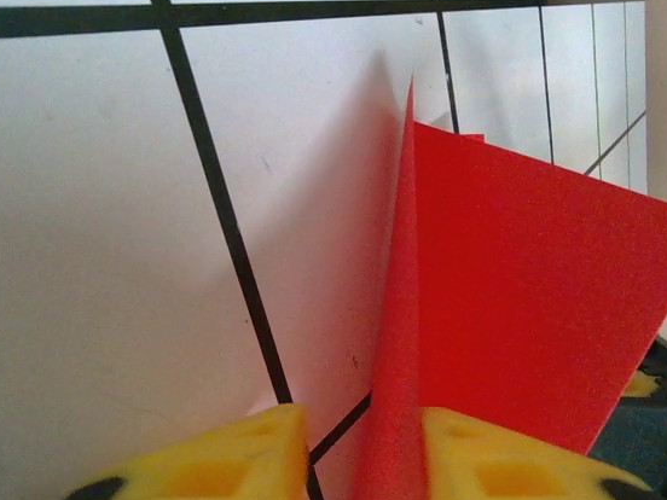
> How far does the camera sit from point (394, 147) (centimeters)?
Its depth is about 14 cm.
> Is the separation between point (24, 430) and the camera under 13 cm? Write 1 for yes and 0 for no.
1
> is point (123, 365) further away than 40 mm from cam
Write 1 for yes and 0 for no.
1
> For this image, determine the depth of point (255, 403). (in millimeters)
That's 103 mm.
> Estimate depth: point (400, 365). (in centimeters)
Point (400, 365) sits about 11 cm away.
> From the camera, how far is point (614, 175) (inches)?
14 in or so.
